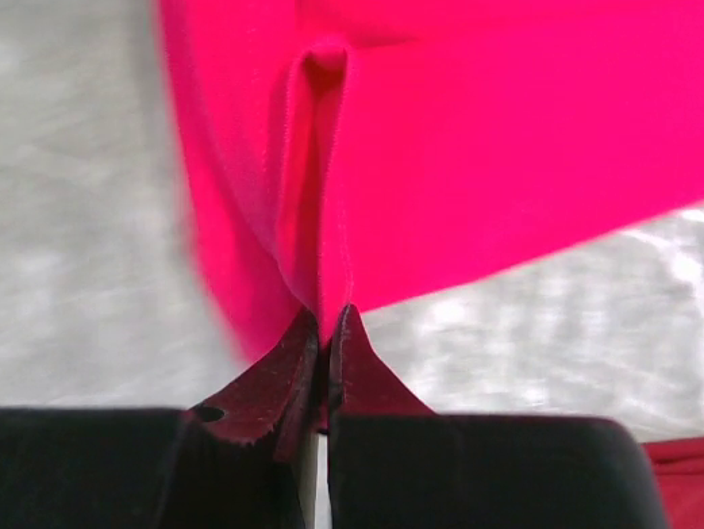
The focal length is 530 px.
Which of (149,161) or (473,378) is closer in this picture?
(149,161)

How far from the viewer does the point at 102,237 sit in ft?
0.608

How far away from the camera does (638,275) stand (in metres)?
0.268

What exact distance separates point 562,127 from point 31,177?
20.3 centimetres

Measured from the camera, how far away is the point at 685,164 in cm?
24.6

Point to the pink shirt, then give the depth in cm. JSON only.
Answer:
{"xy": [514, 106], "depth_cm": 21.4}

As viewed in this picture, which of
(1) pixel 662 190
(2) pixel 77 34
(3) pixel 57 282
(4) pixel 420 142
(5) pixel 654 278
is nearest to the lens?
(2) pixel 77 34

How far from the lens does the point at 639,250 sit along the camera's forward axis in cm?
26.3

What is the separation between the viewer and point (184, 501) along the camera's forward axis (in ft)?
0.116

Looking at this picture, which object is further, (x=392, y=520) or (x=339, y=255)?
(x=339, y=255)

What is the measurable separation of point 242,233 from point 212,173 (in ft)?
0.074

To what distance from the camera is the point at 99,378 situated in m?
0.202

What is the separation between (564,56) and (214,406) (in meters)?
0.200

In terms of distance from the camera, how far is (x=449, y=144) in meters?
0.211

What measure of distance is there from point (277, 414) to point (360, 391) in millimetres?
16

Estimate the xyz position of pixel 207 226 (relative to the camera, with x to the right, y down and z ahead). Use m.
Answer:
(-0.050, -0.013, 0.184)

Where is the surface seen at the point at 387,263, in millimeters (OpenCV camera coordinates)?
(14, -1, 220)

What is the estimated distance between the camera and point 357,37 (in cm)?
18.6
